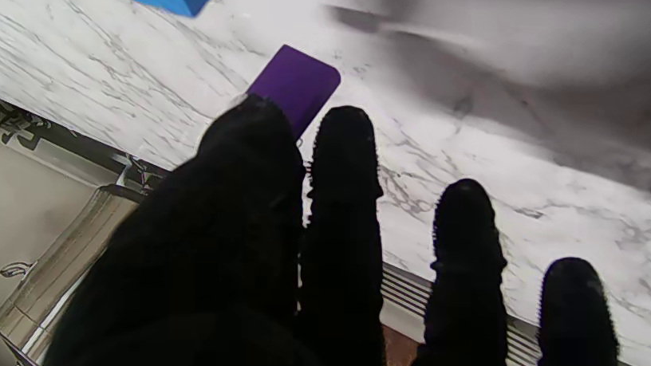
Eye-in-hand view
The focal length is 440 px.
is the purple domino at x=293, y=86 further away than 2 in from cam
Yes
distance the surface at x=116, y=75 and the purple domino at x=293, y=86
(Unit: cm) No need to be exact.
About 22 cm
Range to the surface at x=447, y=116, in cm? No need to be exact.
About 15 cm
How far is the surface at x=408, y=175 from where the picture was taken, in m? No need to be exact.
About 0.22 m
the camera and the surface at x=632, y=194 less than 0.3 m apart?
Yes
